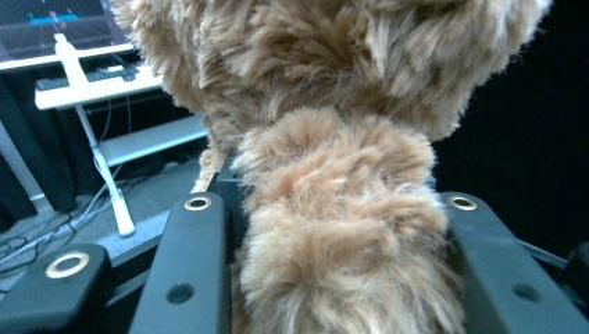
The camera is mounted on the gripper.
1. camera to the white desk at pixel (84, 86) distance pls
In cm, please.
Around 125.4 cm.
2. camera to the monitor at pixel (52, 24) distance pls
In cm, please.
Around 137.1 cm.
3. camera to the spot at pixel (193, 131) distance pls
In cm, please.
Around 191.4 cm.
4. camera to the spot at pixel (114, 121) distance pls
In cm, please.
Around 175.1 cm.
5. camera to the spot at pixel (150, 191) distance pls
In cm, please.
Around 188.2 cm.
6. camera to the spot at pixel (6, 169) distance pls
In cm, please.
Around 155.6 cm.
